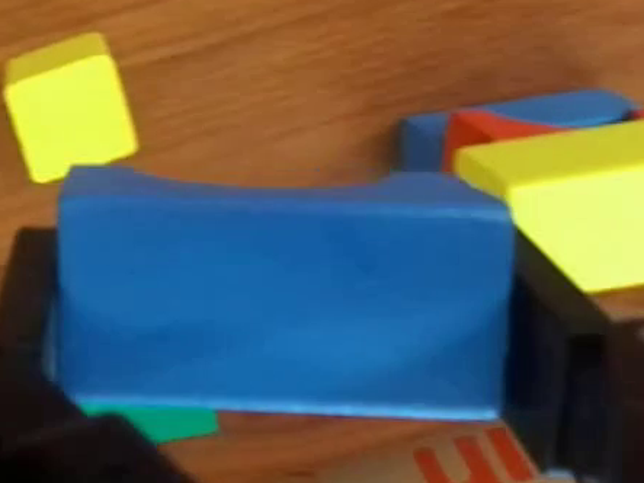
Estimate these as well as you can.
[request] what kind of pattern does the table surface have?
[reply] it has a brown wood grain pattern.
[request] Give me the range from the camera to the surface at column 637, row 136. Report lengths in inches.
[reply] 10.8
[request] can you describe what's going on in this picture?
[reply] a dark gripper is holding a blue block above a brown wooden surface. around it are some other colorful pieces, including yellow, red, blue and green ones. there's also something tan with red markings near the bottom edge.
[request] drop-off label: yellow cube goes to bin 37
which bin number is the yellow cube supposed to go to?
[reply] the yellow cube should go to bin 37.
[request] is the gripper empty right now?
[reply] no, it's got a block between its jaws.
[request] Let me know the depth of the blue arch block seen at column 281, row 285. Report lengths in inches.
[reply] 5.9
